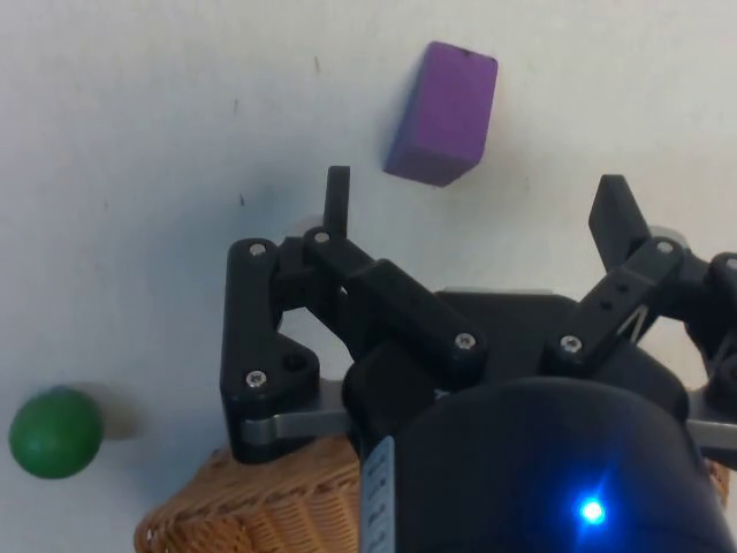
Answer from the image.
Input: How broad is the purple block in cm?
Output: ~3.2 cm.
Input: distance from the purple block near (443, 127) to the basket near (301, 494) in cm?
Output: ~18.7 cm.
Input: Depth-wise, which is further back, the purple block or the basket near (301, 494)?
Output: The basket.
